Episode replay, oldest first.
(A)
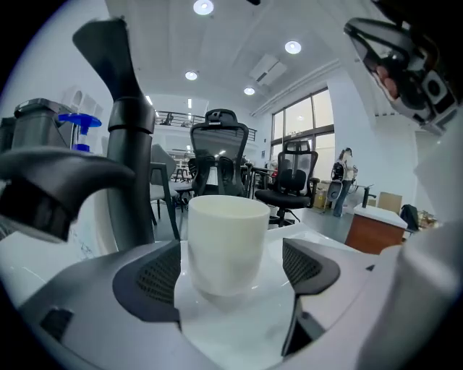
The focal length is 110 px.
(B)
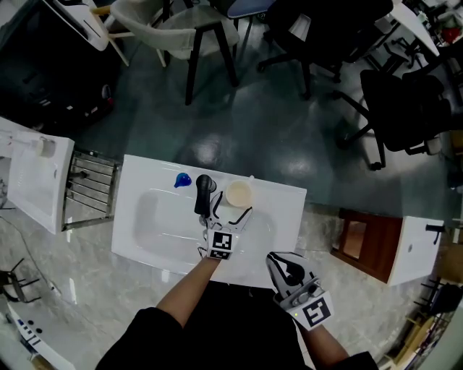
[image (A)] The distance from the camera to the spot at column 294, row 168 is 4.1 feet.
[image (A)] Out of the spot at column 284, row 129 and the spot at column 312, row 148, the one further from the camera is the spot at column 284, row 129.
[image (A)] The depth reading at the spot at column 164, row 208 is 5.0 feet.
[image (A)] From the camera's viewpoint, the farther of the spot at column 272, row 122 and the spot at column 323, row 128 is the spot at column 272, row 122.
